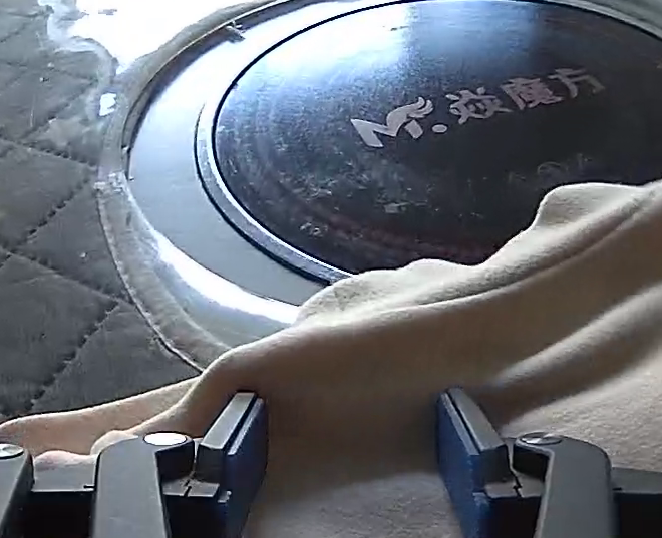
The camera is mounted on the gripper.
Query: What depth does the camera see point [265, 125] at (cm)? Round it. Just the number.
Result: 30
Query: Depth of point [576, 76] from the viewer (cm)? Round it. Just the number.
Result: 32
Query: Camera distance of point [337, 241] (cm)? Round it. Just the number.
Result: 25
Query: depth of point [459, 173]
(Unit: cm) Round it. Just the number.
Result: 27
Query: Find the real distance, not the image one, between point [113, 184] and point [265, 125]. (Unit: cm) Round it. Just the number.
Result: 7
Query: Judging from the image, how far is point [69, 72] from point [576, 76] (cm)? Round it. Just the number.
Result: 25
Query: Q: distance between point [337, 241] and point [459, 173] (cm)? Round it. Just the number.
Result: 6
